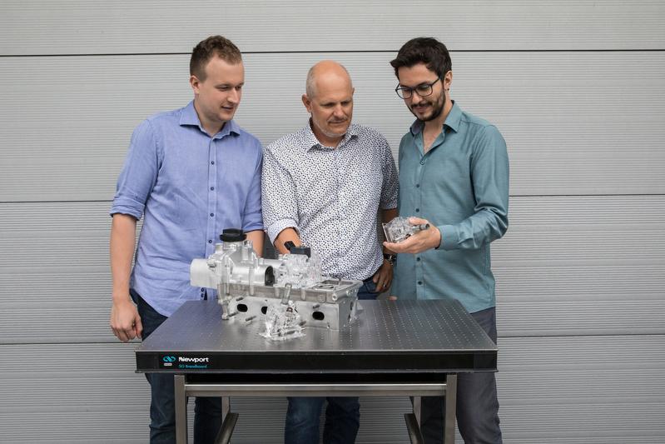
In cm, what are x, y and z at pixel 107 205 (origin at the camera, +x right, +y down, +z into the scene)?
(-120, -9, 300)

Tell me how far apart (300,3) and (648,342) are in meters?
2.61

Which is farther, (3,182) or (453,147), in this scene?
(3,182)

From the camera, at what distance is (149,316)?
235cm

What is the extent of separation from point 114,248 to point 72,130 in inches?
38.6

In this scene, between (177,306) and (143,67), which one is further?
(143,67)

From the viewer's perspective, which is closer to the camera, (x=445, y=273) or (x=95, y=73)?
(x=445, y=273)

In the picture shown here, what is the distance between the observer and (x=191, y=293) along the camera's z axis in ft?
7.73

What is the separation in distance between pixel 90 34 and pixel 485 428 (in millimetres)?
2647

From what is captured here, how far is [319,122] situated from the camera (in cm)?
235

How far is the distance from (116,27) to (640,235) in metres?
2.97

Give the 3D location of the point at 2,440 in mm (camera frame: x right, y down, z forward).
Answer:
(-1819, 1203, 3111)

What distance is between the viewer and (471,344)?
167 cm

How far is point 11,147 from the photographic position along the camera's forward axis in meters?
2.94

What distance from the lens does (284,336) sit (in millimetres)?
1753

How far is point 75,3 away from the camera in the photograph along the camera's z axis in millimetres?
2865

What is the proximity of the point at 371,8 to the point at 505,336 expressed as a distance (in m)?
1.88

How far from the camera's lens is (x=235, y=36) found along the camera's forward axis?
289 centimetres

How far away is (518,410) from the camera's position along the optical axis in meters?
3.12

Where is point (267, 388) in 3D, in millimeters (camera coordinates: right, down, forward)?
(-195, 500, 1692)

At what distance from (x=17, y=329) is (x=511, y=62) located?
9.79 feet
